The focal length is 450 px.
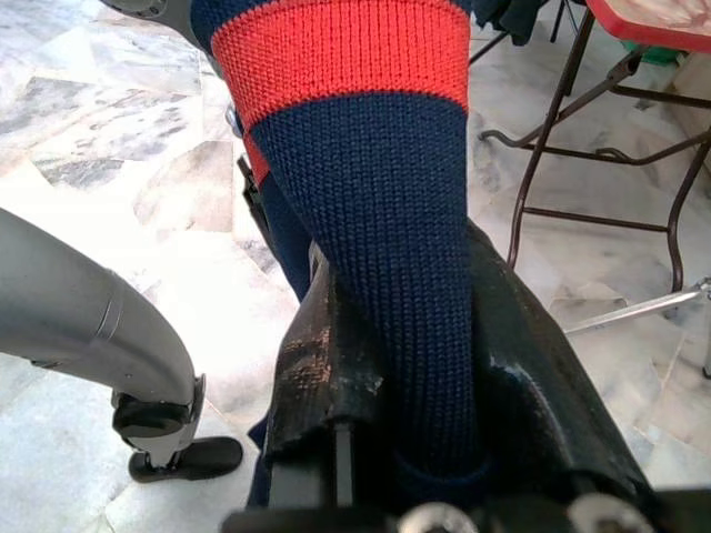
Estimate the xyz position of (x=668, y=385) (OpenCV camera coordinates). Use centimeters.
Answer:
(68.7, 27.2, 97.0)

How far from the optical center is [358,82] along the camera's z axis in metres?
0.062

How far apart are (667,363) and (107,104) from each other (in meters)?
1.572

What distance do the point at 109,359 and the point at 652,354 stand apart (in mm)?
1097

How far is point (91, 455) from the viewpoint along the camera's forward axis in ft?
2.526

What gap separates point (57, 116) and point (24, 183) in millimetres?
251

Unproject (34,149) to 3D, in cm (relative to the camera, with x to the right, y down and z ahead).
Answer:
(-80.1, -28.2, 112.7)

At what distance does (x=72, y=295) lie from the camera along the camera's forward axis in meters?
0.316

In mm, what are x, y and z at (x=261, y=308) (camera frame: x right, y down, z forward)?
(-197, 100, 962)

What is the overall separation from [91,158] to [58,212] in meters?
0.183

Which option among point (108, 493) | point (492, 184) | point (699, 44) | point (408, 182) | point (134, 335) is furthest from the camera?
point (492, 184)

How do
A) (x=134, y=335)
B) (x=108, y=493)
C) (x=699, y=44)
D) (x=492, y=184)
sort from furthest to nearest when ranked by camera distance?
(x=492, y=184) → (x=108, y=493) → (x=699, y=44) → (x=134, y=335)

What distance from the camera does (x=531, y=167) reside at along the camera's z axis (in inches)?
40.15

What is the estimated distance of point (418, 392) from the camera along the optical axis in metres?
0.057

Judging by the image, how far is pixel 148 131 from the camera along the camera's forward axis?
1216 mm

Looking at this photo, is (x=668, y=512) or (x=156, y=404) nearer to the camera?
(x=668, y=512)

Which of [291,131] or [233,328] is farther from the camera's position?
[233,328]

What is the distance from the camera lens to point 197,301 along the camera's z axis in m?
0.951

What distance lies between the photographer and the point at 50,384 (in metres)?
0.830

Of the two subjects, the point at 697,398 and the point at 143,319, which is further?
the point at 697,398

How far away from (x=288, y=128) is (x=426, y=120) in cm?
2.0

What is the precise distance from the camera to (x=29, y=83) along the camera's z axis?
1.266 metres

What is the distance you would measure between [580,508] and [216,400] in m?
0.857
